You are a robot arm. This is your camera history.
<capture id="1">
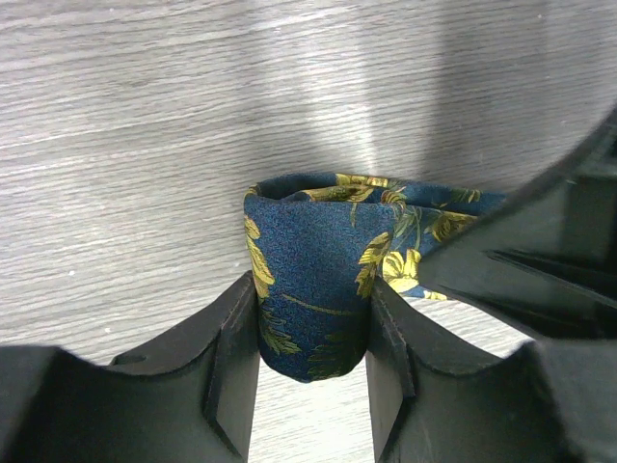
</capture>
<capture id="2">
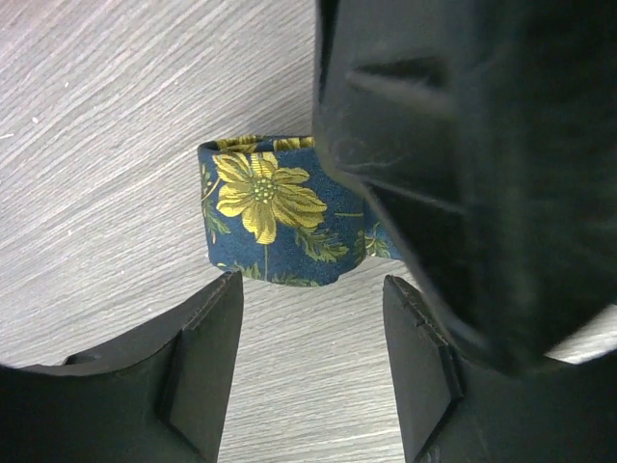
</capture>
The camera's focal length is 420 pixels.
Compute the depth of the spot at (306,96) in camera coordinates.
Maybe 20.1 centimetres.
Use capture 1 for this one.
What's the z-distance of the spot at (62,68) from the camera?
Maybe 15.0 centimetres.
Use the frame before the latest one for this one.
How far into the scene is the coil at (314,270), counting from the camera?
About 11.0 centimetres.
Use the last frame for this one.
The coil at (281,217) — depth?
Approximately 15.2 centimetres.
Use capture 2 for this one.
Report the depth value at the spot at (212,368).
10.6 centimetres, roughly.
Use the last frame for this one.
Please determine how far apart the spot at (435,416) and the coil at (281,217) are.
8.9 centimetres
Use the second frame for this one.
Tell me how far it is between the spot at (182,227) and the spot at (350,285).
I get 10.5 centimetres.
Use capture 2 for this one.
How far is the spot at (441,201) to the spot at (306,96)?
That's roughly 15.4 centimetres.
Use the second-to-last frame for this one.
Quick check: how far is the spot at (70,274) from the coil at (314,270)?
Around 11.9 centimetres, point to point.
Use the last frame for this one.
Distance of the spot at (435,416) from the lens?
It's about 8.1 centimetres away.
